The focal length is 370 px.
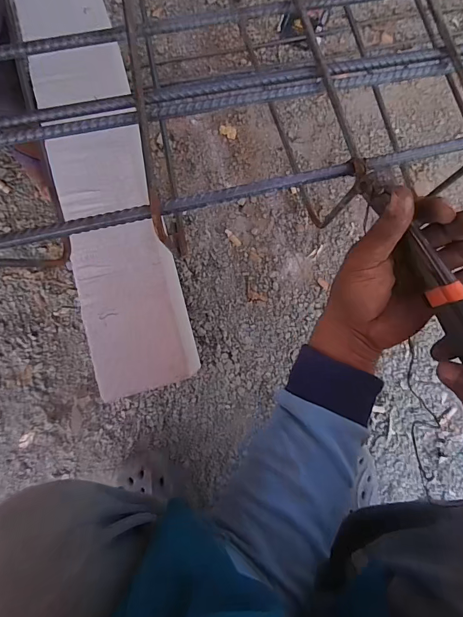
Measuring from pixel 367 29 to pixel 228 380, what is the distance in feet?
2.40

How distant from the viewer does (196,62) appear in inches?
26.53

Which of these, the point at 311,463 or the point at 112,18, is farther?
the point at 112,18

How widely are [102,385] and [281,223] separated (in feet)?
1.30

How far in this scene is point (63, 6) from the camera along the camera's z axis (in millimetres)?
454

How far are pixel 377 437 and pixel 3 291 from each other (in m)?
0.65

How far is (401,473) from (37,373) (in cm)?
59.7

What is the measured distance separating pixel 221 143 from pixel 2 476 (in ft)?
2.09

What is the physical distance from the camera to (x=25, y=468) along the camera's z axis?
1.904 feet

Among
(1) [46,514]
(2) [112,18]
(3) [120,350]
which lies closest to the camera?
(1) [46,514]

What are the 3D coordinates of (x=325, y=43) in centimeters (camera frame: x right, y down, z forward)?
(18.5, -52.3, 69.1)

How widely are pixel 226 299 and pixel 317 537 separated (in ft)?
1.30

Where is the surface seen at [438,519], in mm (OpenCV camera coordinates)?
(152, 153, 282)

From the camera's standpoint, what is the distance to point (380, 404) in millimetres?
613

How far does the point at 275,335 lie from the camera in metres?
0.62

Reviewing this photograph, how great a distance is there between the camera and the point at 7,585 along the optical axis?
215 millimetres

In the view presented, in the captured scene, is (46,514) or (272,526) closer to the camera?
(46,514)

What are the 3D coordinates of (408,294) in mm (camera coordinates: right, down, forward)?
(140, -12, 291)

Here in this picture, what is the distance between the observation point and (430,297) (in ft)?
0.93

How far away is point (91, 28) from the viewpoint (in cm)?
46.8

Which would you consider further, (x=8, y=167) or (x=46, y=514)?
(x=8, y=167)

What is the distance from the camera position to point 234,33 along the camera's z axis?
676 mm

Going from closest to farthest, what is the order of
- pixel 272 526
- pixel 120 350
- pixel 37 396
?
pixel 272 526
pixel 120 350
pixel 37 396
